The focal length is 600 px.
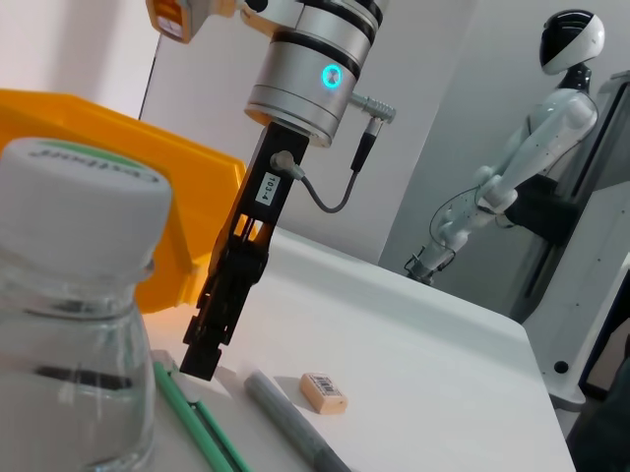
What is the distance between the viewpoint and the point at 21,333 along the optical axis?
113mm

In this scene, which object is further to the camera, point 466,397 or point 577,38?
point 577,38

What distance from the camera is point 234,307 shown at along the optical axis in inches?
13.54

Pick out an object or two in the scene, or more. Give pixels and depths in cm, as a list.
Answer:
- bottle [68,324]: 11.5 cm
- knife [198,423]: 34.2 cm

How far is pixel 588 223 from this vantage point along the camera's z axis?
1912 millimetres

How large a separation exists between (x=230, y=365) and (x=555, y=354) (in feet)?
5.94

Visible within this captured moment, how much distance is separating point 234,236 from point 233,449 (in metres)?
0.12

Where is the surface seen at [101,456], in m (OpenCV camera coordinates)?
(-0.042, 0.044, 0.122)

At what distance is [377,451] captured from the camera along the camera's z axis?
1.275ft

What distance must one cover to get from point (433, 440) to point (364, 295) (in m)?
0.26

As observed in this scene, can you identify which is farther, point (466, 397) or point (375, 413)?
point (466, 397)

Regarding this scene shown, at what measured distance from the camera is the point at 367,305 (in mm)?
649

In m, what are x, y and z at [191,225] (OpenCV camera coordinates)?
(-0.105, -0.012, 0.543)

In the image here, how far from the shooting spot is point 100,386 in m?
0.12

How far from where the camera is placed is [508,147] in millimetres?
2014

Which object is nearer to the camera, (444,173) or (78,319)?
(78,319)

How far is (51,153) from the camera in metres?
0.11

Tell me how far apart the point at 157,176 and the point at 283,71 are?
222mm
